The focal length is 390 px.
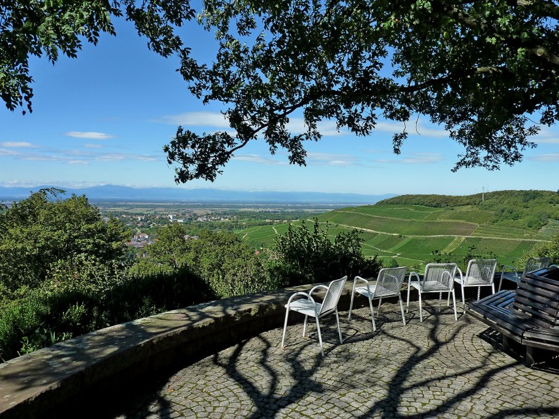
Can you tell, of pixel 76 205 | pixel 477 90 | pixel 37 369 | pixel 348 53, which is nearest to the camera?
pixel 37 369

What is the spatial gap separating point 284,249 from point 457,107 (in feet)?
17.7

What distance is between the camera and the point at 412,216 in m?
43.7

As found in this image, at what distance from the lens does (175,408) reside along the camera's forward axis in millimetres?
3099

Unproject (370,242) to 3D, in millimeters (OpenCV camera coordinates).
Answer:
(8582, 3061, 36519)

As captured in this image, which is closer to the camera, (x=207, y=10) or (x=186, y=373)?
(x=186, y=373)

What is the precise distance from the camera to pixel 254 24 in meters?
7.77

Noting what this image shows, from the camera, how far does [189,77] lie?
7.17 meters

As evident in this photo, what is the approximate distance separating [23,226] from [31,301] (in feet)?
42.3

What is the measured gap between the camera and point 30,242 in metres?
11.2

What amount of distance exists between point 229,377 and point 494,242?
28054 mm

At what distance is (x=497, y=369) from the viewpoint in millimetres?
3736

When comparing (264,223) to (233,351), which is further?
(264,223)

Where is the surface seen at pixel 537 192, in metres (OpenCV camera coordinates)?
(14.06, -0.94, 20.95)

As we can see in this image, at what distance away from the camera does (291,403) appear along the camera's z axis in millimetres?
3143

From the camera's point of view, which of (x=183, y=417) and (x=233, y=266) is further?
(x=233, y=266)

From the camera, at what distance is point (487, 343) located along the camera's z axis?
446 centimetres

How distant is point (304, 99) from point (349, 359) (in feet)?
15.6

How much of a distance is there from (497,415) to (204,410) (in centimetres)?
221

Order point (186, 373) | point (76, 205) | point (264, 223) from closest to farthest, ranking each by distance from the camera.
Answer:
point (186, 373), point (76, 205), point (264, 223)

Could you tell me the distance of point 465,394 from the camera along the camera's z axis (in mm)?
3217

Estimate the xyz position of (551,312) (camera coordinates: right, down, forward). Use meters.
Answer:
(2.55, 0.97, 3.60)

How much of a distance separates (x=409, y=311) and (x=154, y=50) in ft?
20.1
